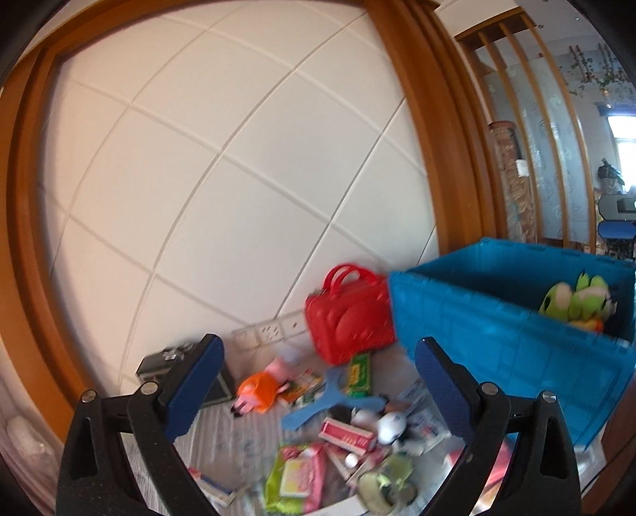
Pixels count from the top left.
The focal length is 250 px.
What is the depth value of the red toy case near (350, 318)? Measure in cm.
67.8
From this vantage point, how far off is the green box near (360, 375)? Measure in cm.
59.1
how about the blue crate near (497, 330), is it farther than 10 centimeters from the camera
Yes
How far is the red-white box near (348, 433) from where the picture was taken? Measure in cm.
40.5
How far back from the lens is the orange-pink plush near (260, 387)? Measure in cm.
58.2
Identify whichever of the surface at (129, 335) and the surface at (431, 169) lies farther from the camera.
surface at (431, 169)
How far back from the lens is the surface at (351, 98)? Measure in cm.
75.1
